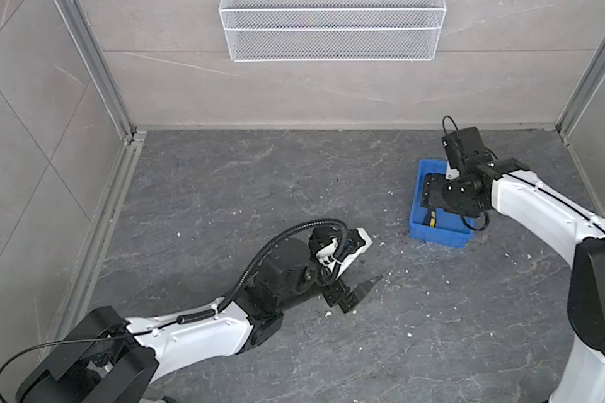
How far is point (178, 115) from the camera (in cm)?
124.1
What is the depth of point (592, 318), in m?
0.514
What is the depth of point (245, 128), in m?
1.245
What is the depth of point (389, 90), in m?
1.186
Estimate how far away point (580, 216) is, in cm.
56.3
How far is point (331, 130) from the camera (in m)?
1.223
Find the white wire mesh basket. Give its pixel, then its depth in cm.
(259, 27), 95.9 cm
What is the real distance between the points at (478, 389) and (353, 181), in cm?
51.5
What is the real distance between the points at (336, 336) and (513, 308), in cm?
35.9
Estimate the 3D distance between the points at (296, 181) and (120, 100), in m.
0.507
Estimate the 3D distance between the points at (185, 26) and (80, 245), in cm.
56.0
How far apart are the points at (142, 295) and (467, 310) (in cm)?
65.8
